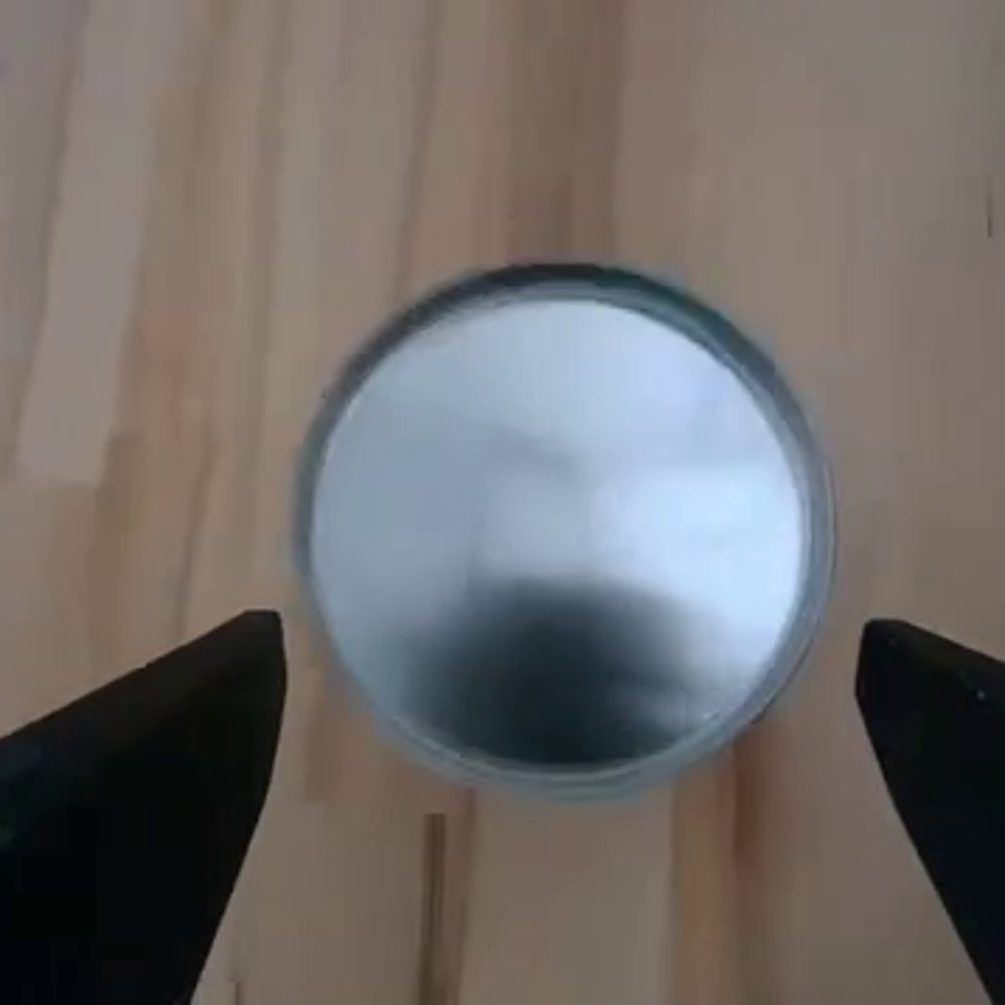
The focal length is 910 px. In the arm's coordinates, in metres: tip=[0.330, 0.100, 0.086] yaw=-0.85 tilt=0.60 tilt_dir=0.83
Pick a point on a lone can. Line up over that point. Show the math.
Lone can: pixel (562, 515)
Where the gripper would land: (594, 670)
Gap right in the image ~ -0.003 m
Gap up in the image ~ 0.020 m
Image right, in the arm's axes = (cos(yaw), sin(yaw)) = (cos(-0.85), sin(-0.85)) = (0.660, -0.751)
Image up, in the arm's axes = (-sin(yaw), cos(yaw)) = (0.751, 0.660)
Move = gap right * image right + gap up * image up = -0.003 * (0.660, -0.751) + 0.020 * (0.751, 0.660) = (0.013, 0.015) m
Goal = tip + move = (0.330, 0.100) + (0.013, 0.015) = (0.343, 0.115) m
Distance to move = sqrt(0.013**2 + 0.015**2) = 0.01985 m
Lined up before moving (within 0.02 m)? 0.01985 < 0.02, so yes
